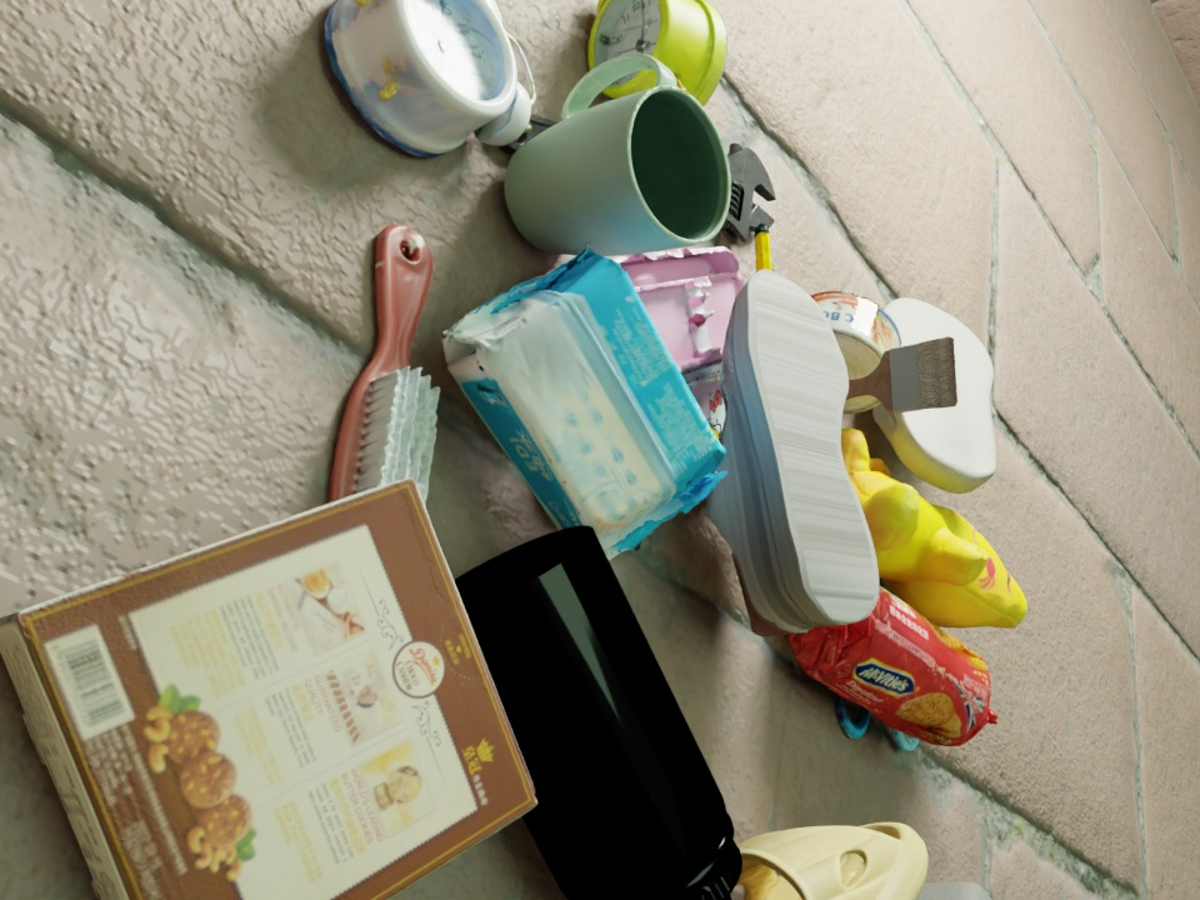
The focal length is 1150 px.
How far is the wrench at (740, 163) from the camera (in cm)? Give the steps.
Opposite edges: (530, 124), (772, 219)
Real size across the line of sight ≈ 17.0 cm
Size in the image = √((772 - 530)² + (219 - 124)²) = 260 px
Distance from the camera = focal length × real size / size in the image = 1150 × 17.0 / 260 = 75.2 cm
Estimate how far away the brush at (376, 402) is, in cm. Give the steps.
Opposite edges: (403, 225), (357, 493)
Real size across the line of sight ≈ 12.5 cm
Size in the image = √((403 - 357)² + (493 - 225)²) = 272 px
Distance from the camera = focal length × real size / size in the image = 1150 × 12.5 / 272 = 52.8 cm
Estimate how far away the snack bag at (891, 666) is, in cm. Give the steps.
Opposite edges: (813, 628), (976, 735)
Real size across the line of sight ≈ 13.1 cm
Size in the image = √((976 - 813)² + (735 - 628)²) = 195 px
Distance from the camera = focal length × real size / size in the image = 1150 × 13.1 / 195 = 77.3 cm
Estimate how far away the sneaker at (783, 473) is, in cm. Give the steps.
Opposite edges: (753, 275), (806, 631)
Real size across the line of sight ≈ 21.9 cm
Size in the image = √((806 - 753)² + (631 - 275)²) = 360 px
Distance from the camera = focal length × real size / size in the image = 1150 × 21.9 / 360 = 70.0 cm
